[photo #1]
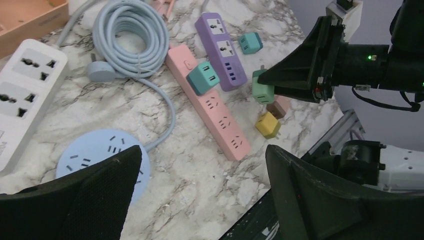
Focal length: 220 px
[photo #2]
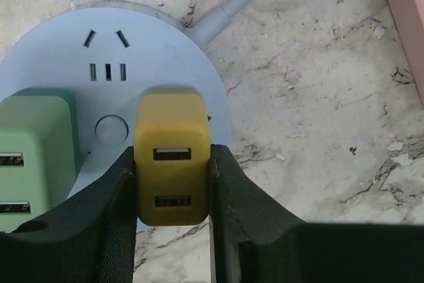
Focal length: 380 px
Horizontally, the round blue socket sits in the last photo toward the left.
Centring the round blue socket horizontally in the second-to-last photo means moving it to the right.
